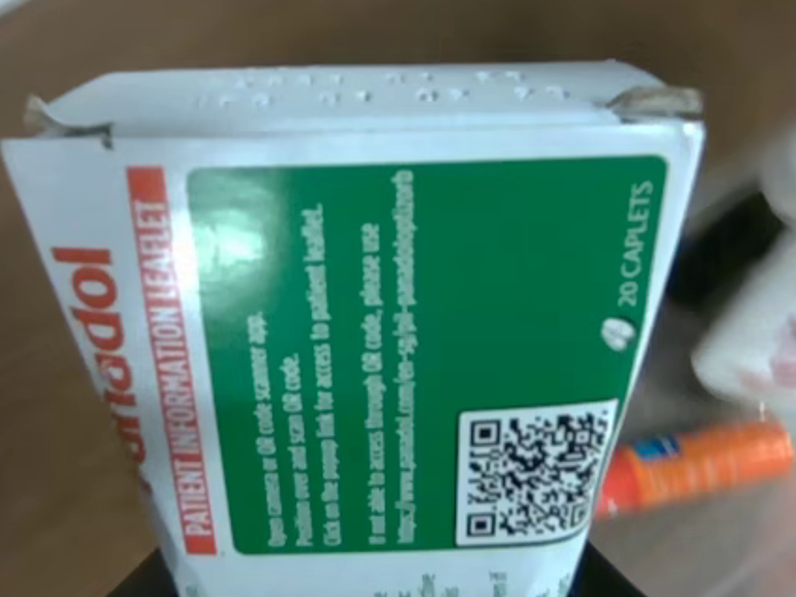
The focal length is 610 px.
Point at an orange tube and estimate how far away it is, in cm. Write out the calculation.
Position in the image: (673, 468)
Opposite edges: (685, 433), (697, 494)
Apparent span = sqrt((697 - 685)**2 + (494 - 433)**2) = 62 px
Actual span ~ 2.7 cm
Distance from the camera = focal length * actual span / apparent span = 610 * 2.7 / 62 = 26.6 cm
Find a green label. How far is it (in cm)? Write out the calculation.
Position in the image: (423, 290)
Opposite edges: (210, 362), (636, 350)
Apparent span = sqrt((636 - 210)**2 + (362 - 350)**2) = 426 px
Actual span ~ 3.7 cm
Distance from the camera = focal length * actual span / apparent span = 610 * 3.7 / 426 = 5.3 cm
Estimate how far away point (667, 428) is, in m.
0.310
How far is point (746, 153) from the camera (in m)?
0.355
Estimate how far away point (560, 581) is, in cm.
6.1
